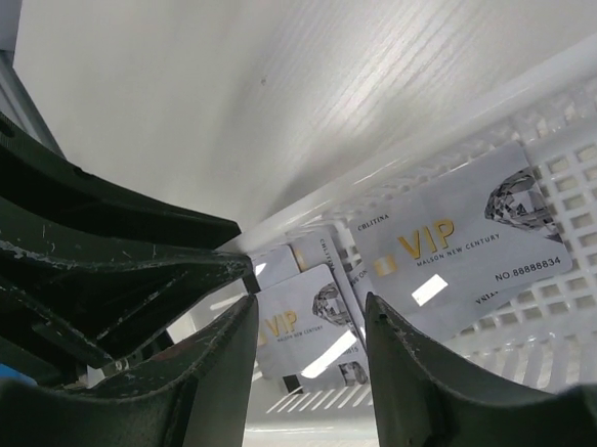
To be level with the card located at (472, 235), the gripper must still advance 0.031 m.
Compared with the fingertips, the card located at (472, 235) sits off to the side by 0.067 m to the right.
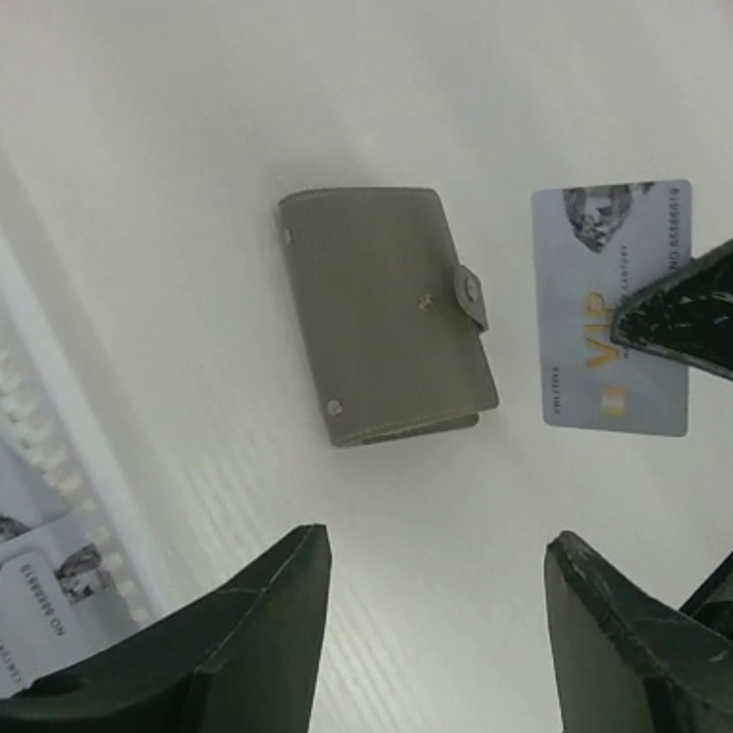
To be level with the card located at (606, 241), the gripper must still advance 0.132 m.
Compared with the fingertips, the wallet sits off to the side by 0.018 m to the left.
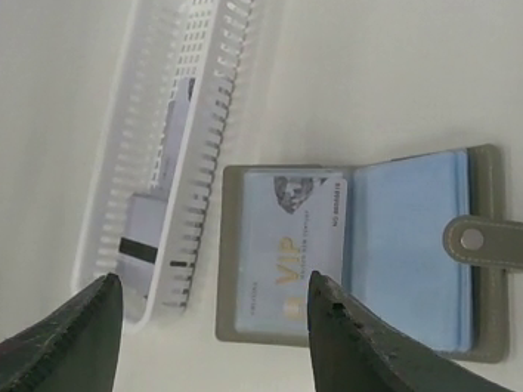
To be level with the white tray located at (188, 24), the gripper must still advance 0.335 m.
Compared with the fingertips, the white tray sits off to the side by 0.028 m to the left.
